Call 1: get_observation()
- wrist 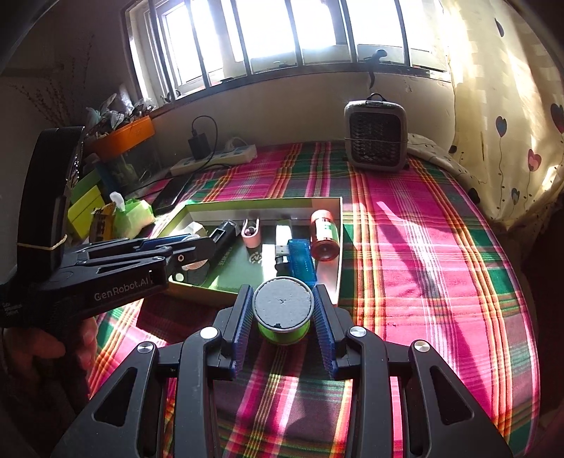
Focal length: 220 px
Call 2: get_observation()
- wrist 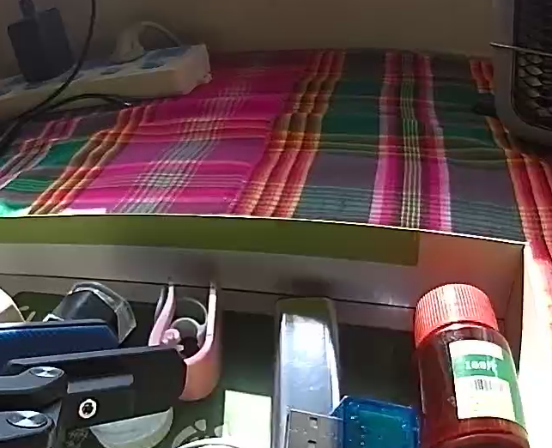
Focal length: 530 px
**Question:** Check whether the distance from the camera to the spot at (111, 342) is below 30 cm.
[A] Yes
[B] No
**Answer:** [A] Yes

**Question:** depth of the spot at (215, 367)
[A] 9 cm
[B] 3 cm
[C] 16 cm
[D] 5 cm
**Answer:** [C] 16 cm

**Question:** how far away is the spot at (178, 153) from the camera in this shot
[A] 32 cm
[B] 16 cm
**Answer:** [A] 32 cm

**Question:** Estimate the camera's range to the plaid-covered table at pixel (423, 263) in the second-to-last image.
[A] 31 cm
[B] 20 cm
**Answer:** [B] 20 cm

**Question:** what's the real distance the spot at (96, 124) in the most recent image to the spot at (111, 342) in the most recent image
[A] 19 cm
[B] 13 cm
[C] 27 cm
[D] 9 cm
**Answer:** [C] 27 cm

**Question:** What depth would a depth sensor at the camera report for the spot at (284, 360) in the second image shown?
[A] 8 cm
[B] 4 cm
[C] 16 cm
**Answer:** [C] 16 cm

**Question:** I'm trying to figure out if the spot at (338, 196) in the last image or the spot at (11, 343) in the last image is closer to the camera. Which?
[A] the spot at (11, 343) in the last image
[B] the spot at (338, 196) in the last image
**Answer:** [A] the spot at (11, 343) in the last image

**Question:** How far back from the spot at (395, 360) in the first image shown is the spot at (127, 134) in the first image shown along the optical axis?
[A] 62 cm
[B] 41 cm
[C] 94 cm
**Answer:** [B] 41 cm

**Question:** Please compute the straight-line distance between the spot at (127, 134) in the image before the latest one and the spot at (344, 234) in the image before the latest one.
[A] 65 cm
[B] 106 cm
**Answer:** [A] 65 cm

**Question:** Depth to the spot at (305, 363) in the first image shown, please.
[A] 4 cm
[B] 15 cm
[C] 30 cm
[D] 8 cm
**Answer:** [B] 15 cm

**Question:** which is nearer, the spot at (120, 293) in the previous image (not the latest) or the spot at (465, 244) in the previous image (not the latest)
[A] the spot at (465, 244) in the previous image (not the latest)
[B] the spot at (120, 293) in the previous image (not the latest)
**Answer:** [B] the spot at (120, 293) in the previous image (not the latest)

